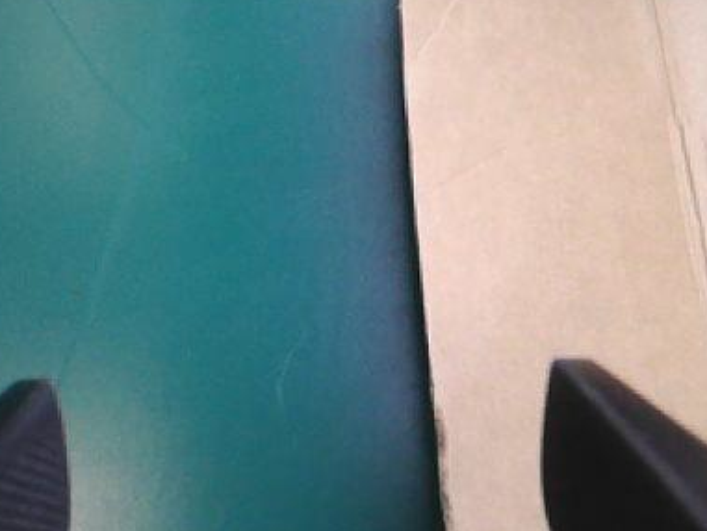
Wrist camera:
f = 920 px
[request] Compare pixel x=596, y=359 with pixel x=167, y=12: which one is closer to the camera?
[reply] pixel x=596, y=359
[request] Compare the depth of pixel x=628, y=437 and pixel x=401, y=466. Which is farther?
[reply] pixel x=401, y=466
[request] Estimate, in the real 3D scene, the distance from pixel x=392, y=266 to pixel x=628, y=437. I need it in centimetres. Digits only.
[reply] 21.8
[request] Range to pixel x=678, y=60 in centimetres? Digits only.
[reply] 32.8
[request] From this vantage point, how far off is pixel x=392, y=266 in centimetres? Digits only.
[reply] 31.4
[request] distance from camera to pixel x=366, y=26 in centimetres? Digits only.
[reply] 33.9
